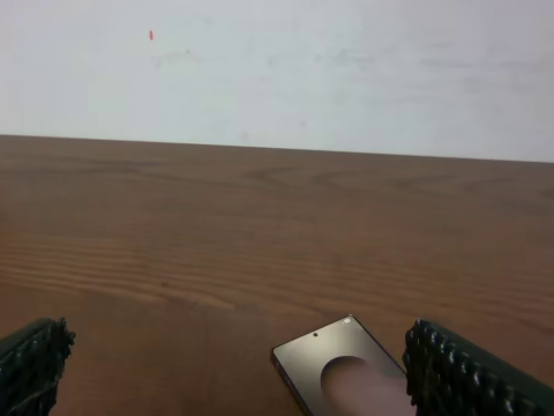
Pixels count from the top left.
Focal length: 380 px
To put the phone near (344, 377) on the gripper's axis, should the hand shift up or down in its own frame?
down
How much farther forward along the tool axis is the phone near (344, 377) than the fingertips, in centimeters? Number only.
10.8
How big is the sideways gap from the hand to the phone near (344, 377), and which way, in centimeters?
7.3 to the right
